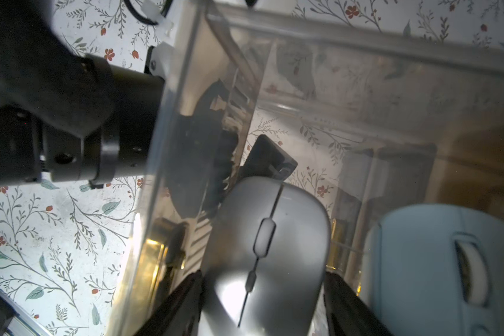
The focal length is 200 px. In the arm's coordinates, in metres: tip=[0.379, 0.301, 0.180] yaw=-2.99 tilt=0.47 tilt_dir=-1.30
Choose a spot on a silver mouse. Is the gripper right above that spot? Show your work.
Silver mouse: at (245, 291)
Spot straight below the gripper: (266, 284)
Offset right in the image ≈ -0.007 m
Offset up in the image ≈ 0.006 m (as if seen from straight overhead; perspective puts the point's pixel below the landing spot)
Image right, in the arm's axes = (cos(yaw), sin(yaw)) = (cos(-2.99), sin(-2.99)) = (-0.989, -0.151)
Image up, in the arm's axes = (-sin(yaw), cos(yaw)) = (0.151, -0.989)
Move = offset right × image right + offset up × image up = -0.007 × (-0.989, -0.151) + 0.006 × (0.151, -0.989) = (0.008, -0.005) m
Target = tip + move = (0.379, 0.301) + (0.008, -0.005) = (0.387, 0.296) m
Distance to move = √(0.008² + (-0.005)²) = 0.009 m
Lined up (within 0.02 m)? 0.009 < 0.02, so yes
